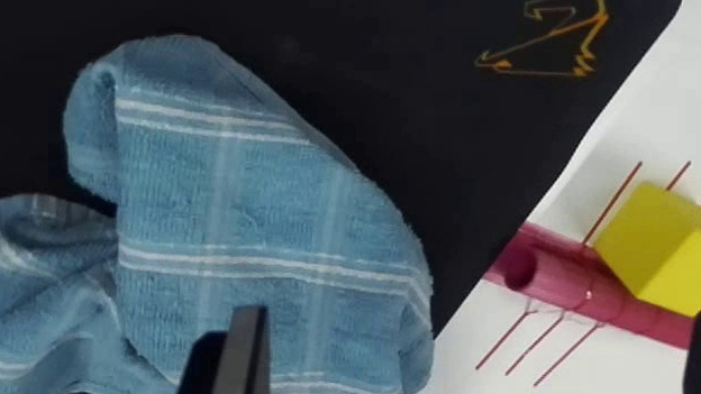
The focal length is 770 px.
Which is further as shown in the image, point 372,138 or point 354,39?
point 372,138

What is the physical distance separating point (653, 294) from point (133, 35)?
30.1 centimetres

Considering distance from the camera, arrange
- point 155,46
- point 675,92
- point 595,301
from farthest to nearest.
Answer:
point 595,301
point 675,92
point 155,46

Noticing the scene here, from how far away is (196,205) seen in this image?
0.993ft

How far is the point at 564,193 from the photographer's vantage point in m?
0.43

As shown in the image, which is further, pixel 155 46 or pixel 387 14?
pixel 387 14

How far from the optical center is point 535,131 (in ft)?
1.32

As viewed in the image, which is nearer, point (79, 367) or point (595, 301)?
point (79, 367)

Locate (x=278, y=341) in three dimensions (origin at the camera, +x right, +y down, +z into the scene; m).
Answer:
(-0.032, 0.064, 0.335)

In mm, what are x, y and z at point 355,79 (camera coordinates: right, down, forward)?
(2, -54, 359)

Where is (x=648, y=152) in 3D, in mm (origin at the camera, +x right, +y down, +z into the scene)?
(164, -24, 433)

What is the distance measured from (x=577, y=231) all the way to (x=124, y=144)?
0.903 ft

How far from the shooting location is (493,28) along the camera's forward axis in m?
0.36

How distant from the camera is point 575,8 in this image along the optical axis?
370 mm

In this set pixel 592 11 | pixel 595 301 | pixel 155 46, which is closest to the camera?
pixel 155 46

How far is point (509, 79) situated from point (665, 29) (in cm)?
8.2

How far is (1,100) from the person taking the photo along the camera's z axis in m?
0.32

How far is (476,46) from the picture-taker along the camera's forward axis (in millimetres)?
367

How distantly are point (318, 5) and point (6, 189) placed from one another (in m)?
0.16

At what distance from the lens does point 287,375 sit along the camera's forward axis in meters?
0.34

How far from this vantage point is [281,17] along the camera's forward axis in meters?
0.34

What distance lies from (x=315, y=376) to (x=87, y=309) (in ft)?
0.34

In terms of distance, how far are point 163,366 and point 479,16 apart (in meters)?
0.21
